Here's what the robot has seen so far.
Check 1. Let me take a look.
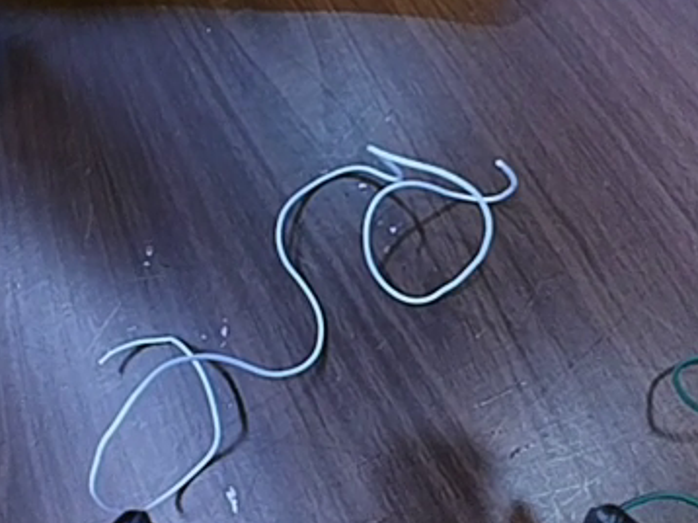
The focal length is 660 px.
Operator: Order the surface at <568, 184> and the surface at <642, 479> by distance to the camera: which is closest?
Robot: The surface at <642, 479>.
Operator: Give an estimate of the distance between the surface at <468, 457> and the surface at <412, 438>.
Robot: 0.8 inches.
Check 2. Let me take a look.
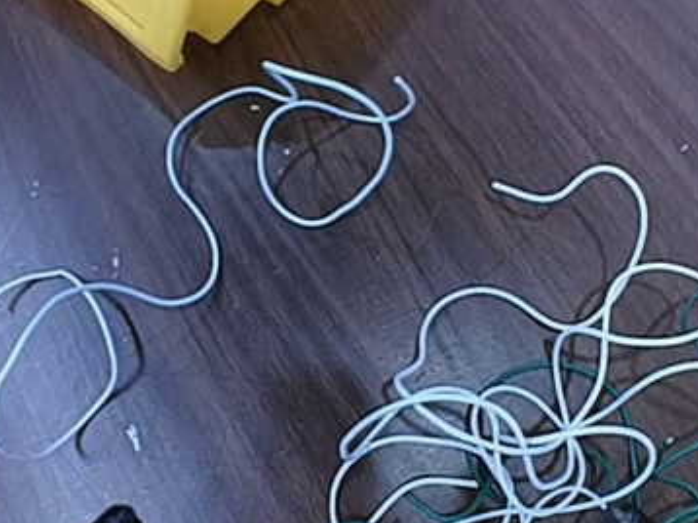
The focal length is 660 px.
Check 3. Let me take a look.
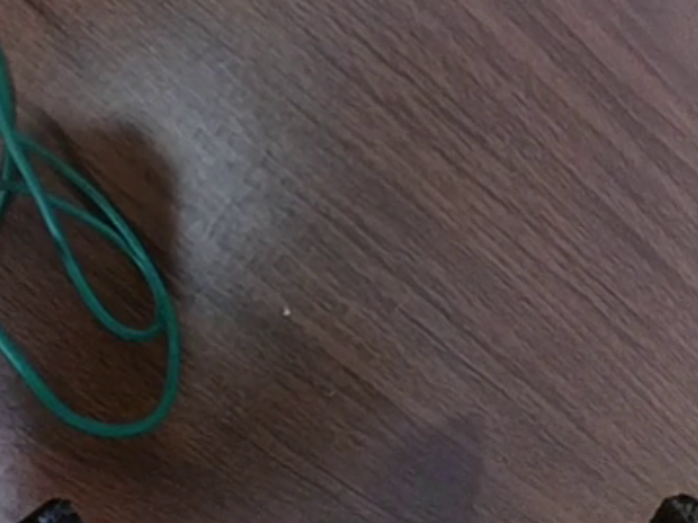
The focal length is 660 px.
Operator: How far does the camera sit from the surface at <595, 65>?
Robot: 6.3 inches.
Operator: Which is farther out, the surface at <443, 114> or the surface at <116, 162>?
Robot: The surface at <443, 114>.
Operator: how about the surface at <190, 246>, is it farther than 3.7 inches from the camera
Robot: Yes.
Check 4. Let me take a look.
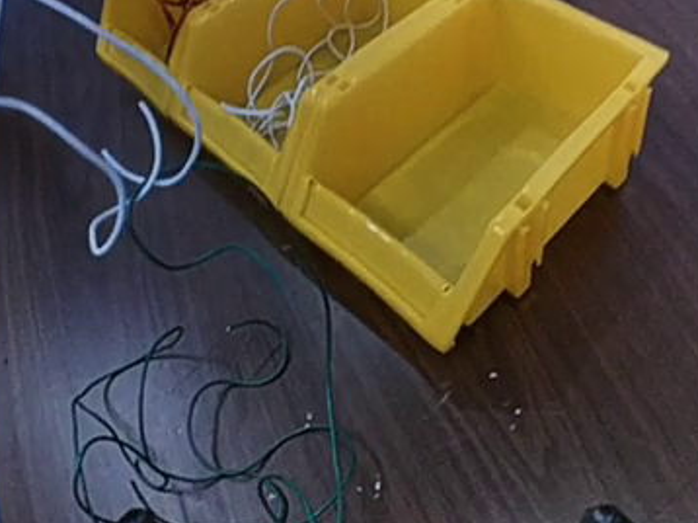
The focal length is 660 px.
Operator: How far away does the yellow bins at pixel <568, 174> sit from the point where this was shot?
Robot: 11.0 inches.
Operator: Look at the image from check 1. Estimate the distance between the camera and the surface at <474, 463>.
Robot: 8.2 inches.
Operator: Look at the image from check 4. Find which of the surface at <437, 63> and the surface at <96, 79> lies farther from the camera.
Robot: The surface at <96, 79>.
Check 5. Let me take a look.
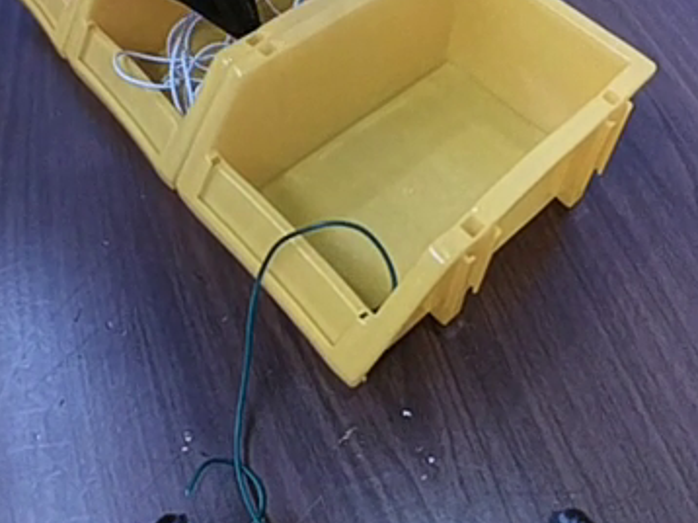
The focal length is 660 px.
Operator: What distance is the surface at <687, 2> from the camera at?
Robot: 15.5 inches.
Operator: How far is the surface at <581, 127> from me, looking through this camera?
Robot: 9.5 inches.
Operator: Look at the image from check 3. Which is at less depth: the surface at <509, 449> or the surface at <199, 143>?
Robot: The surface at <199, 143>.
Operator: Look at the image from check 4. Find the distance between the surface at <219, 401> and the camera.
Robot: 13.0 inches.
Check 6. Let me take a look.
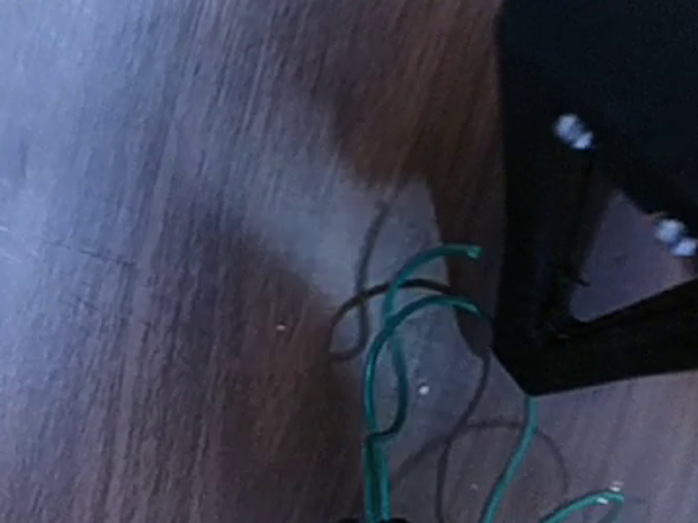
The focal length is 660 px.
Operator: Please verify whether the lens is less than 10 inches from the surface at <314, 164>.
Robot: Yes.
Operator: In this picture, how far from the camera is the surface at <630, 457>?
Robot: 6.6 inches.
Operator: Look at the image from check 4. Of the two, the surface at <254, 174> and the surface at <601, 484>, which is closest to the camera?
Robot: The surface at <601, 484>.
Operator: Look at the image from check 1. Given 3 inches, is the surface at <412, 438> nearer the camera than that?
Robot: No.
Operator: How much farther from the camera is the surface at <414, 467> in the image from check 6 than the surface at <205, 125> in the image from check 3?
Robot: 0.9 inches.
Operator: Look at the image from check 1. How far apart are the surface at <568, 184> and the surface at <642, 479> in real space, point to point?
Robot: 4.2 inches.
